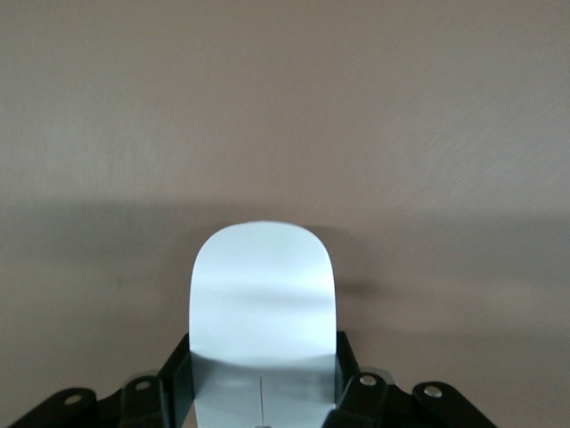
How far into the scene is the mouse seen at (263, 300), counting from the camera?
around 136 millimetres
At what distance from the camera does the spot at pixel (1, 307) appear?
around 174 millimetres
Depth of the spot at pixel (5, 264) from the viewer?
around 172 millimetres
Report the depth value at the spot at pixel (523, 132).
around 153 millimetres
The spot at pixel (295, 94) closer than the spot at pixel (290, 276)?
no
